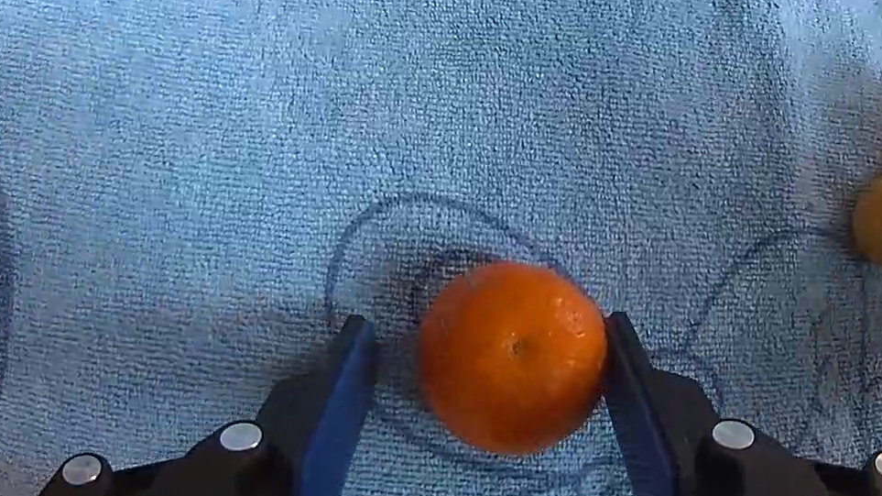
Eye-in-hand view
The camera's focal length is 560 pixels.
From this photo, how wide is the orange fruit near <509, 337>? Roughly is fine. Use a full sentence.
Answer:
The width across the orange fruit near <509, 337> works out to 4 cm.
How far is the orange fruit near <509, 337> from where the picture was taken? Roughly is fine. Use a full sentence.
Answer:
The estimated depth of the orange fruit near <509, 337> from the camera is 10 cm.
